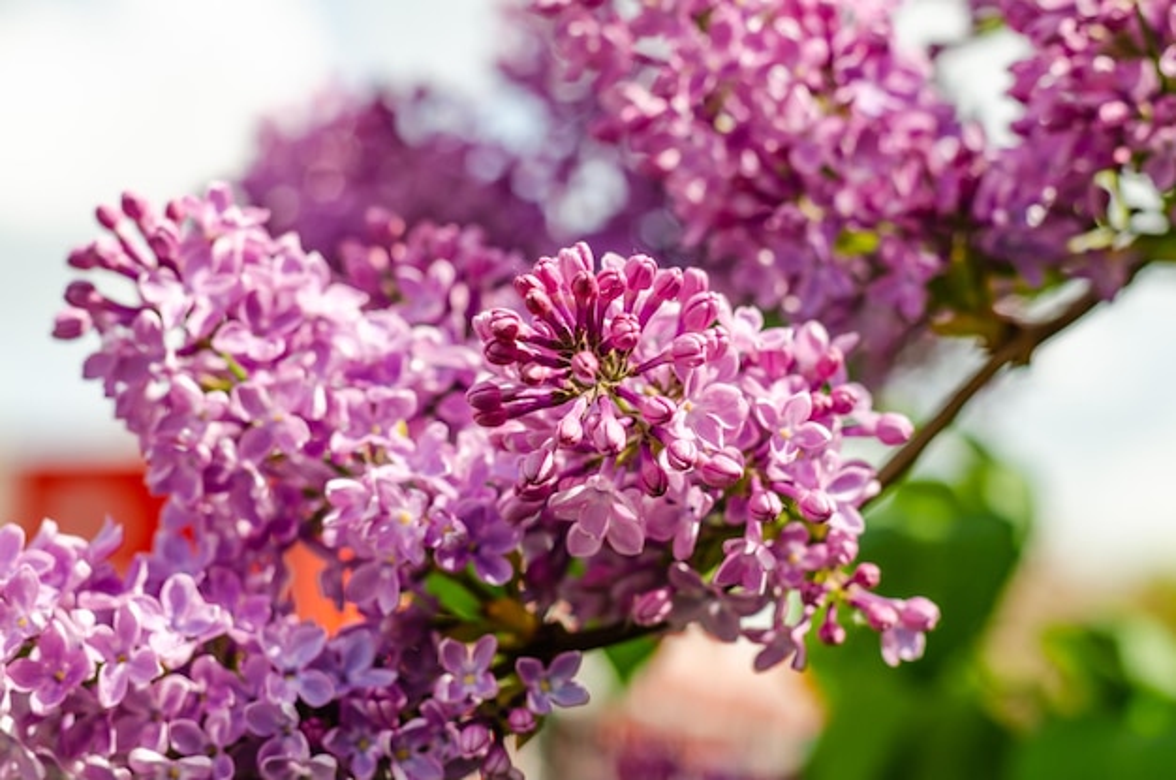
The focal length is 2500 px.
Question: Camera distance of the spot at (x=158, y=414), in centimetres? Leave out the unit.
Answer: 39.7

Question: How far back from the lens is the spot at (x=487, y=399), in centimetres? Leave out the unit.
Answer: 35.0

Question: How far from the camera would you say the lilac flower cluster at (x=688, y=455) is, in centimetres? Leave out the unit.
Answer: 34.7

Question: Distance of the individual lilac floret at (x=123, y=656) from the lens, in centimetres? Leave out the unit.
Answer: 37.9

